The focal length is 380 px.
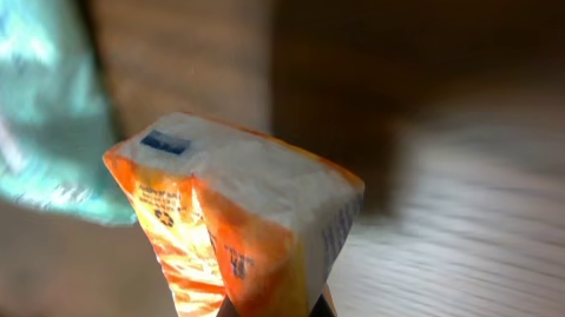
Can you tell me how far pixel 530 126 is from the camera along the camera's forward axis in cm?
9.2

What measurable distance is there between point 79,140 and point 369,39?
120mm

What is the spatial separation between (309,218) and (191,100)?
0.09 m

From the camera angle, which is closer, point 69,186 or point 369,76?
point 369,76

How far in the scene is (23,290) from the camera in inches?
14.53

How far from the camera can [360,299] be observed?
0.478 ft

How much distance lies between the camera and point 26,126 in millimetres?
138

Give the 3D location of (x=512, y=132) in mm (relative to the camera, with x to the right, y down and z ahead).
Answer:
(55, -6, 94)

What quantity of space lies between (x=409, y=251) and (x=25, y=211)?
0.884ft

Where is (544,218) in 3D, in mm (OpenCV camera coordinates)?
(67, 15, 100)

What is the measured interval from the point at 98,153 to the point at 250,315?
0.12 m

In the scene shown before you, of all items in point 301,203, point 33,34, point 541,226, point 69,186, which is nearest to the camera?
point 301,203

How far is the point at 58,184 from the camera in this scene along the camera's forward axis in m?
0.15

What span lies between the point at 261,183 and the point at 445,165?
0.06m

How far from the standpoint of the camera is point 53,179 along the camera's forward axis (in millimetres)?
150

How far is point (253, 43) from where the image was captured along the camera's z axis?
116mm

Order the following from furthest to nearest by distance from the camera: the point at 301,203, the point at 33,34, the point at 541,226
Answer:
1. the point at 33,34
2. the point at 541,226
3. the point at 301,203

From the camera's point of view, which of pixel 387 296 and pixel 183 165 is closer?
pixel 183 165

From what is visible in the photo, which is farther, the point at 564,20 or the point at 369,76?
the point at 369,76

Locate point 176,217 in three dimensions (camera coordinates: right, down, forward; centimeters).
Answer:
(-2.4, 1.4, 8.7)

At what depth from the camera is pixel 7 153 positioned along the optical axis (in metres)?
0.14

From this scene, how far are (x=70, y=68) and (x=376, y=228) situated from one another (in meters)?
0.12

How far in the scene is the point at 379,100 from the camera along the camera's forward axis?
0.11m
